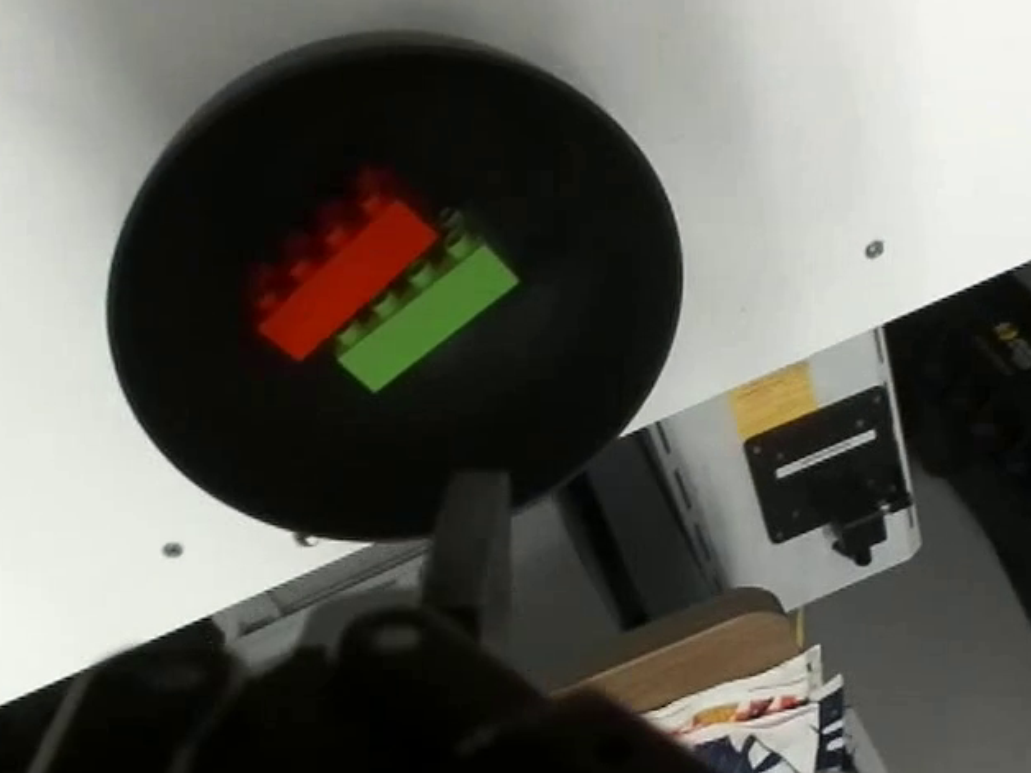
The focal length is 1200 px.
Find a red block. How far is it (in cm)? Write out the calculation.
Pixel: (347, 263)
Endpoints: (261, 333), (405, 204)
Size in the image = sqrt((405 - 261)^2 + (333 - 204)^2) = 193 px
Actual size: about 6.3 cm
Distance = focal length * actual size / size in the image = 1200 * 6.3 / 193 = 39.2 cm
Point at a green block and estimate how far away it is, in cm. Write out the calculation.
Pixel: (442, 309)
Endpoints: (352, 372), (496, 258)
Size in the image = sqrt((496 - 352)^2 + (372 - 258)^2) = 184 px
Actual size: about 6.2 cm
Distance = focal length * actual size / size in the image = 1200 * 6.2 / 184 = 40.4 cm
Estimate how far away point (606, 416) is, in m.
0.411
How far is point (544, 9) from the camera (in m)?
0.381
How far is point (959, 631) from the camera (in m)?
1.541
